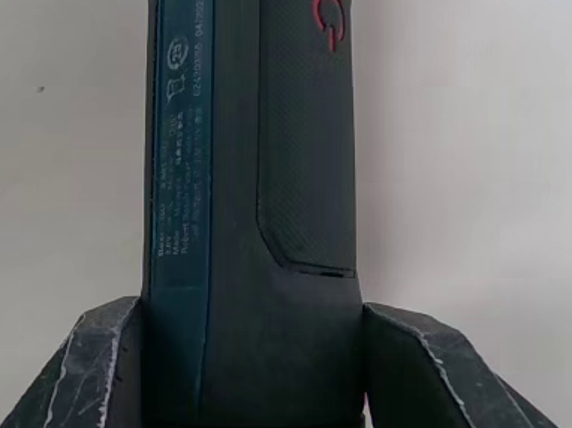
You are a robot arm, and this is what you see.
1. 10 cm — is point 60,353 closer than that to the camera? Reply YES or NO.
YES
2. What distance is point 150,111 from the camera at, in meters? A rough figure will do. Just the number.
0.09
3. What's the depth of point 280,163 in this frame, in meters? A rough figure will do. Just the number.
0.09
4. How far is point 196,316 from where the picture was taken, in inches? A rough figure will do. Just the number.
3
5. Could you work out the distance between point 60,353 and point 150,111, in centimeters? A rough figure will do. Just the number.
4
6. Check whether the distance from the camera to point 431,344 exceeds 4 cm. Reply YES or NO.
YES
